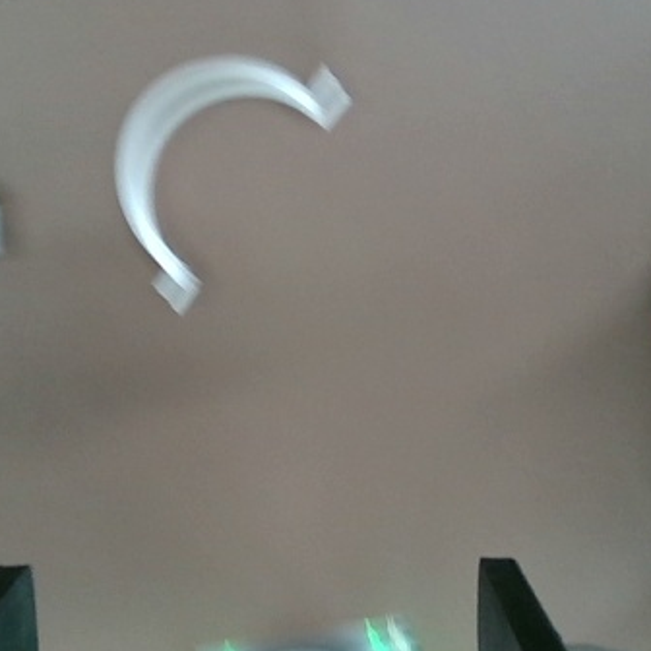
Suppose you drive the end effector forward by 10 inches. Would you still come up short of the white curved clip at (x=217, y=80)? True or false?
true

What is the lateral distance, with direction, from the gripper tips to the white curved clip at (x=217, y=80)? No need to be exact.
5 centimetres left

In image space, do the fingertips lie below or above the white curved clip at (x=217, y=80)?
below

